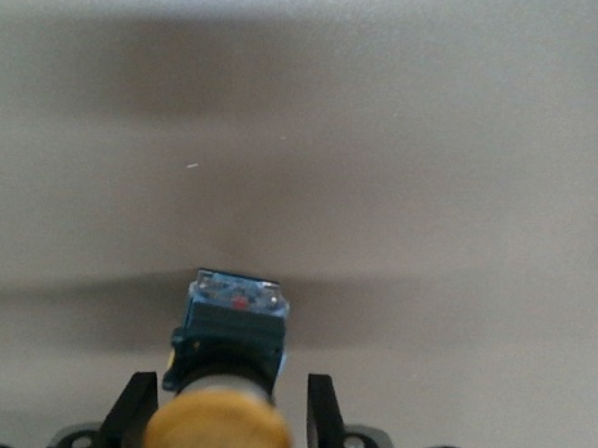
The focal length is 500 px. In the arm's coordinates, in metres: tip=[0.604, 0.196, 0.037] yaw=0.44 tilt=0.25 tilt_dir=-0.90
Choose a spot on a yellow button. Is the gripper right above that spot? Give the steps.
Yellow button: at (219, 439)
Spot straight below the gripper: (235, 403)
Gap right in the picture ≈ -0.003 m
Gap up in the picture ≈ 0.021 m, ignoring height (the point only appears below the landing spot because of the viewpoint)
Picture right, in the arm's axes = (cos(yaw), sin(yaw)) = (cos(0.44), sin(0.44)) = (0.905, 0.426)
Picture up, in the arm's axes = (-sin(yaw), cos(yaw)) = (-0.426, 0.905)
Move = gap right · picture right + gap up · picture up = -0.003 · (0.905, 0.426) + 0.021 · (-0.426, 0.905) = (-0.012, 0.018) m
Target = tip + move = (0.604, 0.196) + (-0.012, 0.018) = (0.592, 0.214) m
Distance to move = √((-0.012)² + 0.018²) = 0.022 m
Lined up (within 0.02 m)? 0.022 ≥ 0.02, so no
